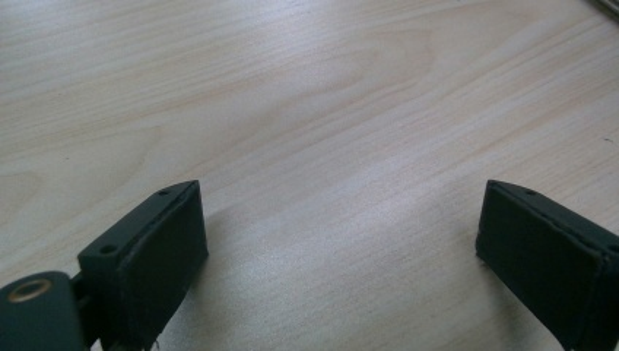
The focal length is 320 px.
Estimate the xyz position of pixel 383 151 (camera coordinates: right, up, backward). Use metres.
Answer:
(0.027, 0.009, -0.117)

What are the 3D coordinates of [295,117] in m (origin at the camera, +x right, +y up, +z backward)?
(-0.006, 0.023, -0.124)

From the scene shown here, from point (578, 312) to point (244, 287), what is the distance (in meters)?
0.08

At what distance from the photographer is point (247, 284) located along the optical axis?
95 mm

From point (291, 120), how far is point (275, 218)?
40mm

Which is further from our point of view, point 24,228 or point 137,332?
point 24,228

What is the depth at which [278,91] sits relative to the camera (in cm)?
13.0

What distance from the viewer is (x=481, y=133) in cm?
12.1

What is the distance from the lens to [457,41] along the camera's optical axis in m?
0.14

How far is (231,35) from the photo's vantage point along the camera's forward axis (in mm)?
146

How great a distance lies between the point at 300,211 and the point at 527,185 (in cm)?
8.1

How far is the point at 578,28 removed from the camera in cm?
14.9

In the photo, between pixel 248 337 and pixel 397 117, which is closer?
pixel 248 337

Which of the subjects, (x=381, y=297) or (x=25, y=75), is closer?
(x=381, y=297)

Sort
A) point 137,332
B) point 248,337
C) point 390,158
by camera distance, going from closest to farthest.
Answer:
point 137,332
point 248,337
point 390,158

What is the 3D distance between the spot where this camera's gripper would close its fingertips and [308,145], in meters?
0.02

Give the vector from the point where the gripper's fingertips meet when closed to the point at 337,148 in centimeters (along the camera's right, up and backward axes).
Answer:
(0.1, 1.8, -0.4)

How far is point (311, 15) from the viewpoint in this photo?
15.3cm

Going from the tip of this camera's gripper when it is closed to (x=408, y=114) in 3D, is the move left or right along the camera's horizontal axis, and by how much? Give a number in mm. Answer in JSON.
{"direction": "right", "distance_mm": 29}

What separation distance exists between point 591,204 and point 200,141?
0.14 meters

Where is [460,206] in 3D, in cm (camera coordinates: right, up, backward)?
(5.1, -1.0, -10.7)

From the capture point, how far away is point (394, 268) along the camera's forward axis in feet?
0.32

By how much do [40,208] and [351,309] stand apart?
0.349ft

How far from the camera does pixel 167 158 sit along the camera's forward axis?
0.12 m

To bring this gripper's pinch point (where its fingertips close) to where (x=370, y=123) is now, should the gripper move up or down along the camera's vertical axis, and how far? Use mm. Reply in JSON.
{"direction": "up", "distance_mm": 28}

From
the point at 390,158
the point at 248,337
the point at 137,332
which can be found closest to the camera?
the point at 137,332

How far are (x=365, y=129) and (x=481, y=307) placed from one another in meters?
0.07
